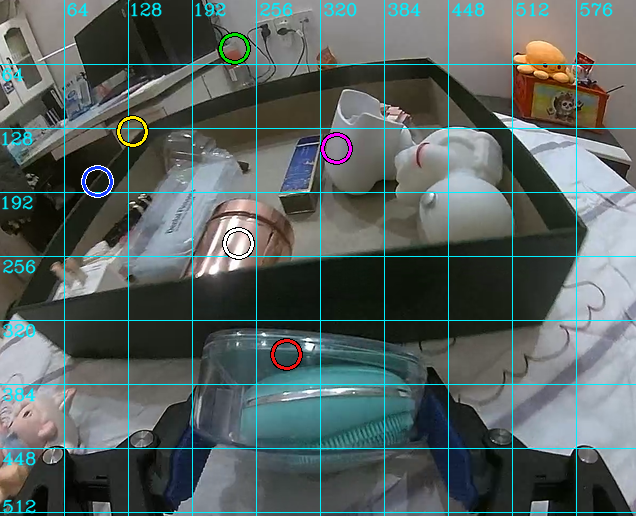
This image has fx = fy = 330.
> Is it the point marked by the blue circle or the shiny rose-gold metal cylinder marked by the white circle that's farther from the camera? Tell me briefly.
The point marked by the blue circle is deeper.
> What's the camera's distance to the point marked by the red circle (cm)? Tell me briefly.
Depth: 8.2 centimetres.
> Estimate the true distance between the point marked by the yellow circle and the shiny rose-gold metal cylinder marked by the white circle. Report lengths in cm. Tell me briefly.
Looks like 112.9 centimetres.
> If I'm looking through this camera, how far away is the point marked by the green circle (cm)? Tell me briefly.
113.9 centimetres or so.
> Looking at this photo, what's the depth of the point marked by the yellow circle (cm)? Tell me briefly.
96.8 centimetres.
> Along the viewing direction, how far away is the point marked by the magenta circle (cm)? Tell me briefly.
The depth is 18.3 centimetres.
